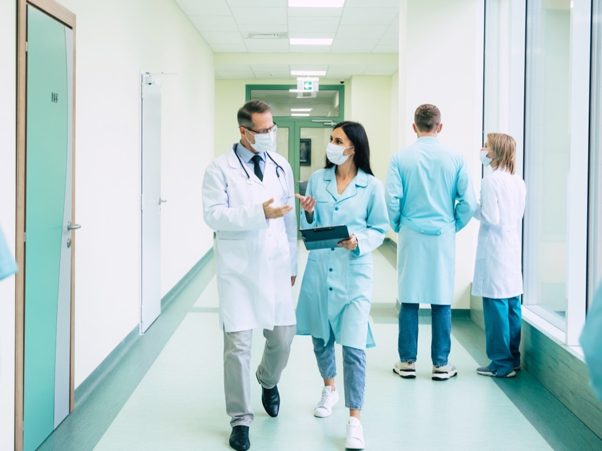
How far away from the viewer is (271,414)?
3242 mm

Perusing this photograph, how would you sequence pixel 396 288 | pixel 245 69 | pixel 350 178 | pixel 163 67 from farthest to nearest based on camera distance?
pixel 245 69, pixel 396 288, pixel 163 67, pixel 350 178

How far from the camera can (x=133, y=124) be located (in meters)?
4.65

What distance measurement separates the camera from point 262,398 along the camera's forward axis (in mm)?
3297

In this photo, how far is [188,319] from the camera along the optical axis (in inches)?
212

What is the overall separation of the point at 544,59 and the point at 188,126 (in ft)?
13.6

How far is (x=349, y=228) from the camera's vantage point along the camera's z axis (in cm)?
294

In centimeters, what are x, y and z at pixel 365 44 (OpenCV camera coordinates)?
(90, -253, 907)

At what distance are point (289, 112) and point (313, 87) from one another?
2.66 m

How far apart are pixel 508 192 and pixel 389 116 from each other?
7.91 metres

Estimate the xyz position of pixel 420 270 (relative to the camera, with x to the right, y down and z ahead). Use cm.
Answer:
(71, 27, 386)

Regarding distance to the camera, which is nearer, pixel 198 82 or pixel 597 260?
pixel 597 260

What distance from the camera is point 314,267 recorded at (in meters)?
2.99

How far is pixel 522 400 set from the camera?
3.51 m

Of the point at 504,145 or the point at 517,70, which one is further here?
the point at 517,70

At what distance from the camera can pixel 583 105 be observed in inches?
134

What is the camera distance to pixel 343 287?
2898 mm

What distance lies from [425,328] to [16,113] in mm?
3619

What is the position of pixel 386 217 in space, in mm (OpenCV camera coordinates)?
(394, -36, 2999)

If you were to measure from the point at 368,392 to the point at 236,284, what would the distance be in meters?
1.23

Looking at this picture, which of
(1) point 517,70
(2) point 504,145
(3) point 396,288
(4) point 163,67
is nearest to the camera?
(2) point 504,145

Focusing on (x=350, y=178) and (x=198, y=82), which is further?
(x=198, y=82)

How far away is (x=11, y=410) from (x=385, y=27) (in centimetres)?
660
